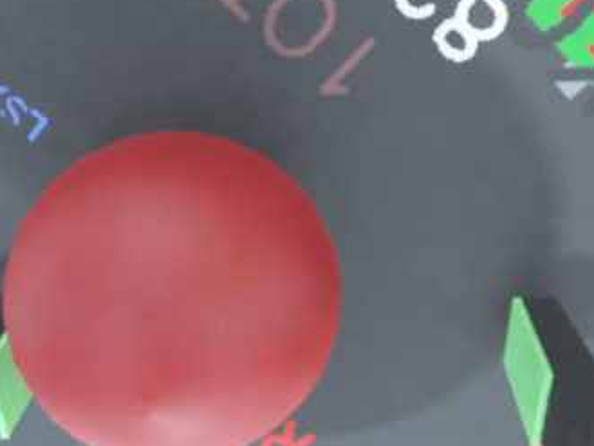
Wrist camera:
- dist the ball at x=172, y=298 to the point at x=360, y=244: 0.05 m
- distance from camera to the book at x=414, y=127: 0.10 m
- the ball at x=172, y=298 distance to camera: 0.07 m
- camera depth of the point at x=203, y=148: 0.08 m
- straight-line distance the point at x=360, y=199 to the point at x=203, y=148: 0.03 m
